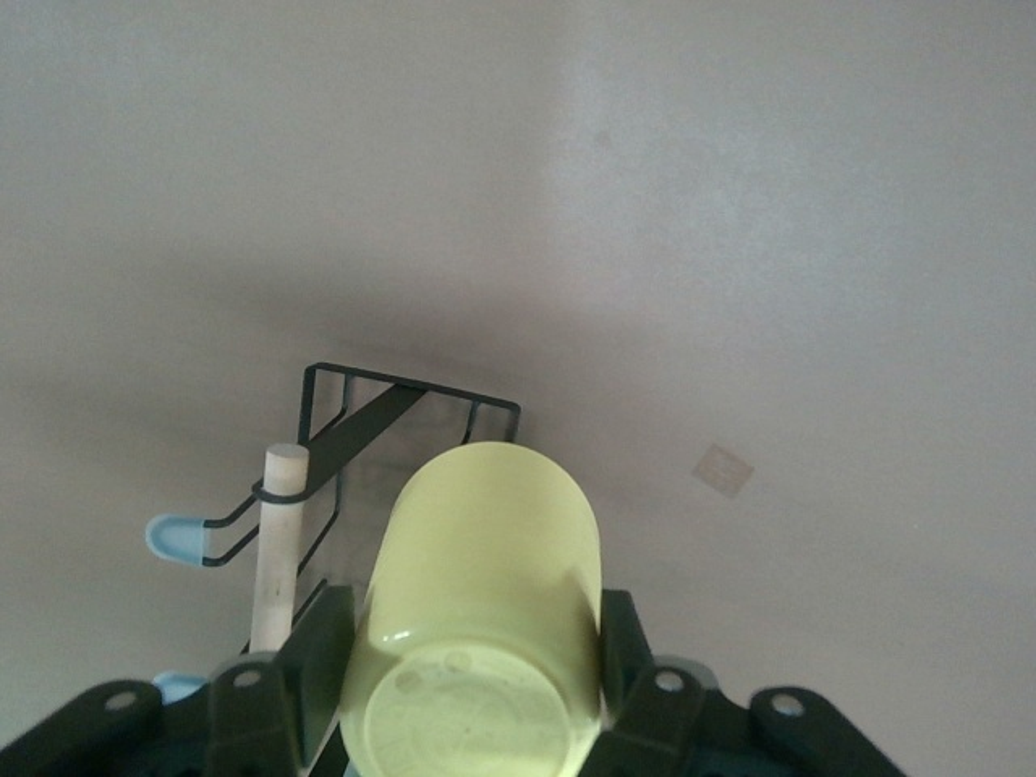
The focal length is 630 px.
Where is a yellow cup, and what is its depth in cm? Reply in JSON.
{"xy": [473, 675], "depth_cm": 12.3}
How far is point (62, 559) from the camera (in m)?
0.434
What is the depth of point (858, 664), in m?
0.384
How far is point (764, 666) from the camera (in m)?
0.391
